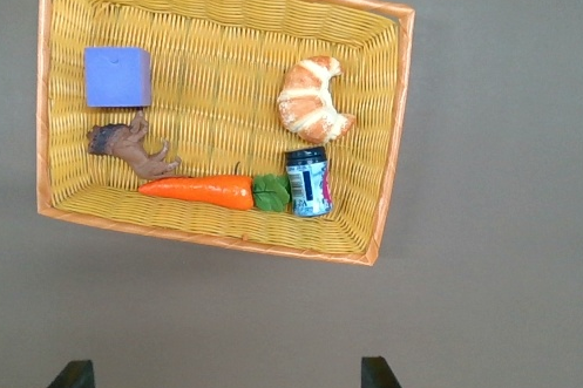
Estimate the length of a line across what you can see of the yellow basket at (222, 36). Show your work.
Physical size: about 39.1 cm
Edges: (38, 84), (400, 137)
Size in the image = sqrt((400 - 38)^2 + (137 - 84)^2) = 366 px
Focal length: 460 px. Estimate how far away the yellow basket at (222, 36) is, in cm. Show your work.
Distance = focal length * physical size / size in the image = 460 * 39.1 / 366 = 49.1 cm
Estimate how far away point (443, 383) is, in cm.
61.1
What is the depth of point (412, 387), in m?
0.612
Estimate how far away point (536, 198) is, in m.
0.564
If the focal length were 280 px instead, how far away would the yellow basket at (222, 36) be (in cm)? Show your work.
Distance = focal length * physical size / size in the image = 280 * 39.1 / 366 = 29.9 cm
